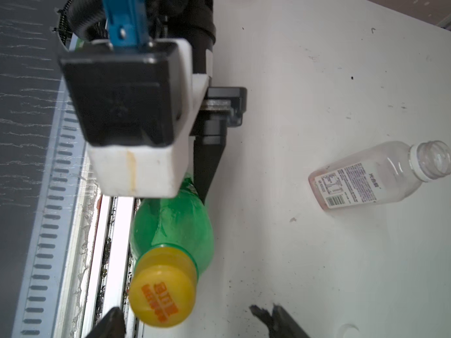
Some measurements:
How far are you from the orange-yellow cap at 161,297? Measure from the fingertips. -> 1.9 cm, roughly.
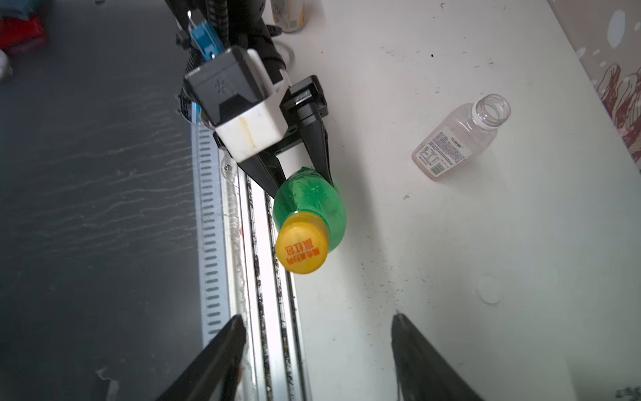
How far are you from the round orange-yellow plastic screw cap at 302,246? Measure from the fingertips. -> 3.7 cm, roughly.
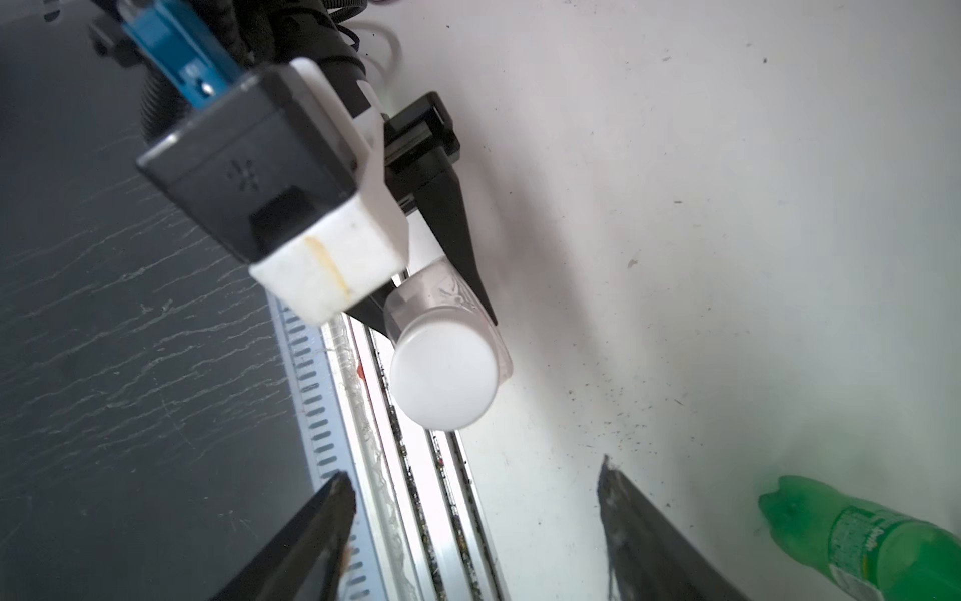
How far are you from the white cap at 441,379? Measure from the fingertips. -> 3.5 cm, roughly.
